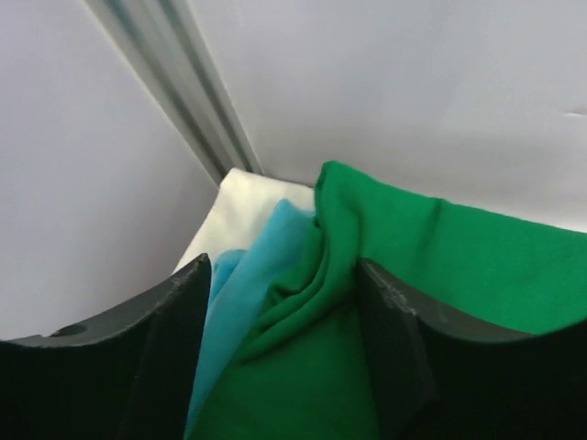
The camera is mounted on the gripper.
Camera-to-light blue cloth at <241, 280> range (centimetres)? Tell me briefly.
Roughly 14.3cm from the viewpoint.
